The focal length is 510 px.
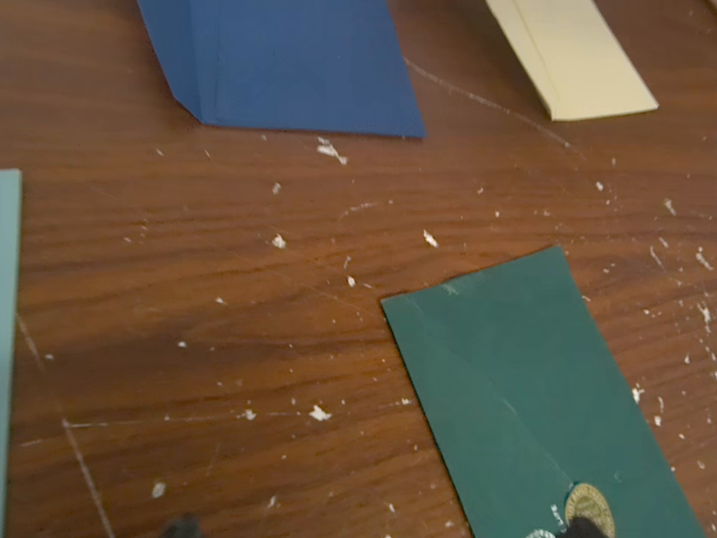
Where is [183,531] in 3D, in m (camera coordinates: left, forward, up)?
(0.030, 0.093, -0.043)

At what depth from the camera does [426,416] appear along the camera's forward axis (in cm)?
20.3

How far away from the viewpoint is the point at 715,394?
26.8 cm

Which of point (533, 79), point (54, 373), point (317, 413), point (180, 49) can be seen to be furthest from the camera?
point (533, 79)

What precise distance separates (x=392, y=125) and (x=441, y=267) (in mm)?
74

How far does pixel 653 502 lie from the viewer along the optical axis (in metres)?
0.227

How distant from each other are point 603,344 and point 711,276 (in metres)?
0.114

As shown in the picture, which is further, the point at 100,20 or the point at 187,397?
the point at 100,20

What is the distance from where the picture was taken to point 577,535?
88mm

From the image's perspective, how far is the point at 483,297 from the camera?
23.6cm

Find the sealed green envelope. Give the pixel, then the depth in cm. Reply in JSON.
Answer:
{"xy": [514, 372], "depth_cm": 22.7}

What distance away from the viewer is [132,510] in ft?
0.519

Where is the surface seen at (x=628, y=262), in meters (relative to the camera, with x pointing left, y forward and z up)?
(-0.154, 0.284, 0.003)

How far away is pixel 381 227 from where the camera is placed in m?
0.232

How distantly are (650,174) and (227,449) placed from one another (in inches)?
11.88

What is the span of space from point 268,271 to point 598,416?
0.162 metres

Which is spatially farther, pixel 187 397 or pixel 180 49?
pixel 180 49

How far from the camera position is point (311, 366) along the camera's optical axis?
19.6cm
